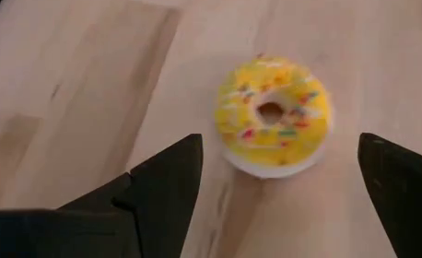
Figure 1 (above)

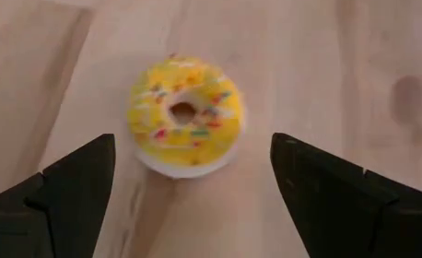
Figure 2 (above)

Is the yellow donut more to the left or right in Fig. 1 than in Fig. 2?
right
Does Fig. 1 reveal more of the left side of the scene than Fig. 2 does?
yes
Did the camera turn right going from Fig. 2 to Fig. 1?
no
